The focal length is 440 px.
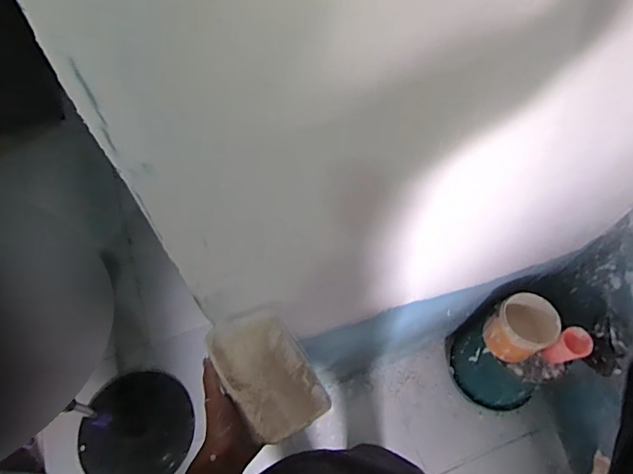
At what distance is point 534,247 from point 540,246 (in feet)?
0.070

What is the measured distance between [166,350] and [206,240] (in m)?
1.512

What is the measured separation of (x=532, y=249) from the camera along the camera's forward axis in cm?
117.0

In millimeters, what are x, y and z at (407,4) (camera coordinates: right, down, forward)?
(76, -194, 365)

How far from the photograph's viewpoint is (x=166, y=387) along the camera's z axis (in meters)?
1.639

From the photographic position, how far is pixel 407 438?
61.95 inches

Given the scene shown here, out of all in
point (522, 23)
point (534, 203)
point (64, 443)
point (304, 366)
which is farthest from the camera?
point (64, 443)

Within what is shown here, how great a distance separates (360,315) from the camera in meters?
1.030

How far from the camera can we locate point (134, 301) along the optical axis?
178.4 cm

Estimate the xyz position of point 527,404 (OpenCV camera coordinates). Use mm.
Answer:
(742, 588, 1542)

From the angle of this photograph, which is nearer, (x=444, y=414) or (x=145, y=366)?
(x=444, y=414)

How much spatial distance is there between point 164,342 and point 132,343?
13.2 centimetres

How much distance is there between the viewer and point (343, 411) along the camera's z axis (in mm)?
1618

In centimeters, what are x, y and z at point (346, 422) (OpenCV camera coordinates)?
(11.1, 67.9, 160.7)

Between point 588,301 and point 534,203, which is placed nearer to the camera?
point 534,203

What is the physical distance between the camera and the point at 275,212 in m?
0.531

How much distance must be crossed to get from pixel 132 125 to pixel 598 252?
138.3 centimetres

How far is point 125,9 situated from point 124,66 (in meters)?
0.040

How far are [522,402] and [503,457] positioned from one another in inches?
7.84

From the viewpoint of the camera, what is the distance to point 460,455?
60.55 inches

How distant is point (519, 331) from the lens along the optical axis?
4.622 ft

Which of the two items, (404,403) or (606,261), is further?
(404,403)

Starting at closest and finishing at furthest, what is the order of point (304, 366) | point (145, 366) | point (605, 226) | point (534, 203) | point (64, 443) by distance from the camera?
point (304, 366) → point (534, 203) → point (605, 226) → point (64, 443) → point (145, 366)
